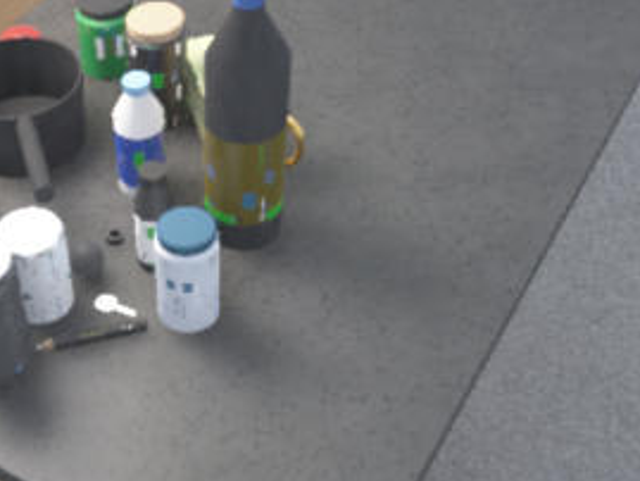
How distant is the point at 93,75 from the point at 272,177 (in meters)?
0.397

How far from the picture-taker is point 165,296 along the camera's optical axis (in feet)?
3.574

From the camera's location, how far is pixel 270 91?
107.1cm

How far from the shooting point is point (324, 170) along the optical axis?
1.322 m

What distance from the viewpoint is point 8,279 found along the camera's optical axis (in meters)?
0.984

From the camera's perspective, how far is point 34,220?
3.524ft

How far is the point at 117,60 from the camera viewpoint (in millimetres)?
1405

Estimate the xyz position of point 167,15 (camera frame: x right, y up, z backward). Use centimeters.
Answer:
(-18.3, 27.0, -127.8)

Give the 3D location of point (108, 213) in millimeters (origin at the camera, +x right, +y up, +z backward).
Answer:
(-250, 34, -1247)

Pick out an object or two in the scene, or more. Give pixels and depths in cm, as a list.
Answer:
- marker [93,334]: 109.6 cm
- jar [160,55]: 127.0 cm
- bottle [136,129]: 119.5 cm

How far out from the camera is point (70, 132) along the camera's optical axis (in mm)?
1283

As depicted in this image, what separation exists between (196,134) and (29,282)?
0.370m

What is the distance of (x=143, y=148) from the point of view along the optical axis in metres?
1.216
